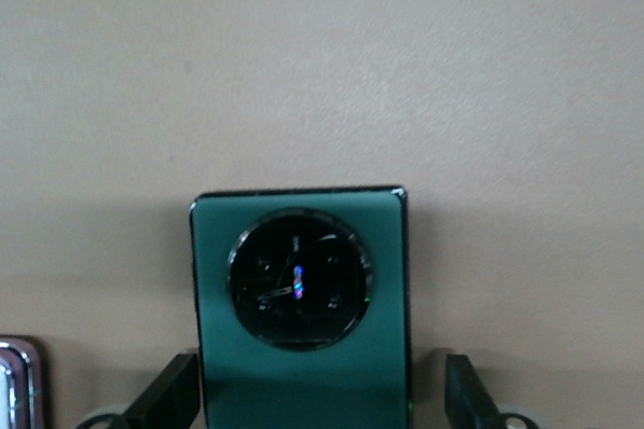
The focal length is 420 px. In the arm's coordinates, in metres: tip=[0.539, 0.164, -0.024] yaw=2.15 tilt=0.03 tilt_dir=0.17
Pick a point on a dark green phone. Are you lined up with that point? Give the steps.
Dark green phone: pixel (300, 271)
Where the gripper would land: (322, 364)
Gap right in the image ≈ -0.003 m
Gap up in the image ≈ 0.045 m
Image right, in the arm's axes = (cos(yaw), sin(yaw)) = (cos(2.15), sin(2.15)) = (-0.547, 0.837)
Image up, in the arm's axes = (-sin(yaw), cos(yaw)) = (-0.837, -0.547)
Move = gap right × image right + gap up × image up = -0.003 × (-0.547, 0.837) + 0.045 × (-0.837, -0.547) = (-0.036, -0.027) m
New position = tip + move = (0.539, 0.164) + (-0.036, -0.027) = (0.503, 0.137) m
Length of the move = √((-0.036)² + (-0.027)²) = 0.045 m
Lined up (within 0.02 m)? 0.045 ≥ 0.02, so no
